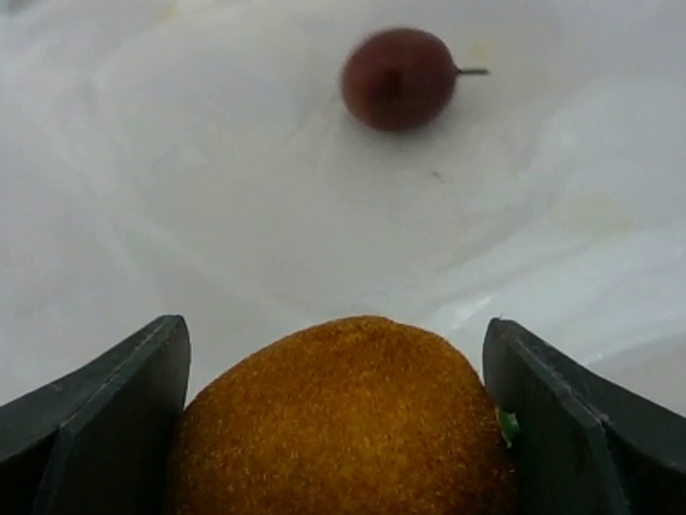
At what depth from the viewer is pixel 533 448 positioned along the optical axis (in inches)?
4.33

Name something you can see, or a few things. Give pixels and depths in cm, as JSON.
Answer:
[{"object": "orange ball", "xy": [338, 491], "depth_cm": 11.9}]

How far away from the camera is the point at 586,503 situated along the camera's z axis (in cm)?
8.6

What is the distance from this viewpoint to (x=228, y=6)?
19.48 inches

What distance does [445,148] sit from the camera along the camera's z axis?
0.397 metres

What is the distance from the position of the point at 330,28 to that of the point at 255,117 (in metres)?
0.090

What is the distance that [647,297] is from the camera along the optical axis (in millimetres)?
335

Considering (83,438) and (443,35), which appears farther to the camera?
(443,35)

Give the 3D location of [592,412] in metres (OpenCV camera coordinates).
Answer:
(0.033, 0.021, 0.091)

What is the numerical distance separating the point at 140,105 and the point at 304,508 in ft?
1.273

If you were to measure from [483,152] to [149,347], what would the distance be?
0.302 meters

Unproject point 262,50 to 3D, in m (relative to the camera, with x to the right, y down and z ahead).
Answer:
(-0.055, -0.142, 0.462)

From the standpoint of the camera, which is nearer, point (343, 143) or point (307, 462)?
point (307, 462)

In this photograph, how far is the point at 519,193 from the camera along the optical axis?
1.230 ft

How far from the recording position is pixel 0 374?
1.187 ft

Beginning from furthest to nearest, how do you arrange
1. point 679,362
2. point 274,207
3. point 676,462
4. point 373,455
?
point 274,207 → point 679,362 → point 373,455 → point 676,462

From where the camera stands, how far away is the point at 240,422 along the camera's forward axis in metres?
0.136

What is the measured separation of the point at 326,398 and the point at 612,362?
22.8 centimetres
